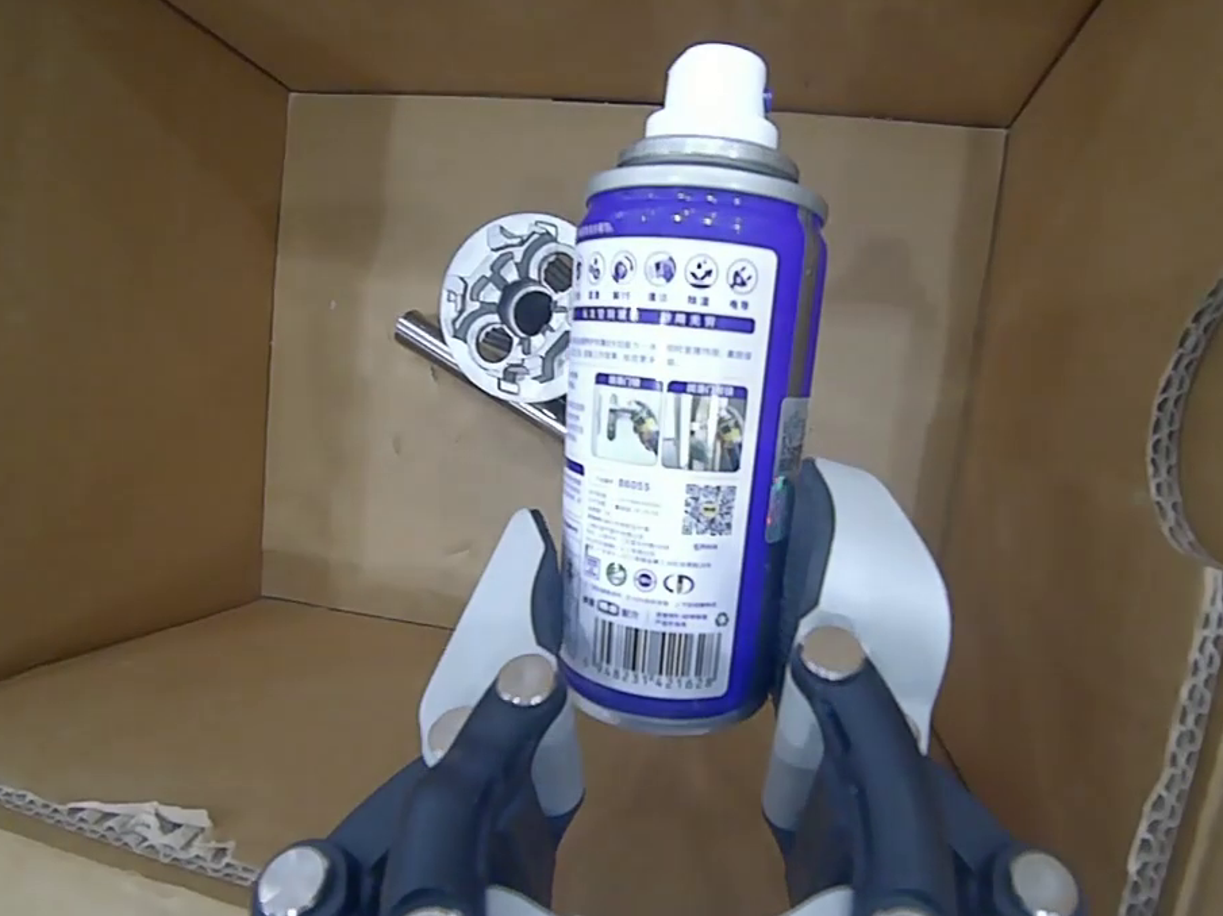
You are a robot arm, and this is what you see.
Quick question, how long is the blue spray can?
roughly 11.1cm

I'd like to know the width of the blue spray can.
roughly 3.9cm

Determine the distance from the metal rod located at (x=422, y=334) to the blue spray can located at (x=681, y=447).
roughly 19.3cm

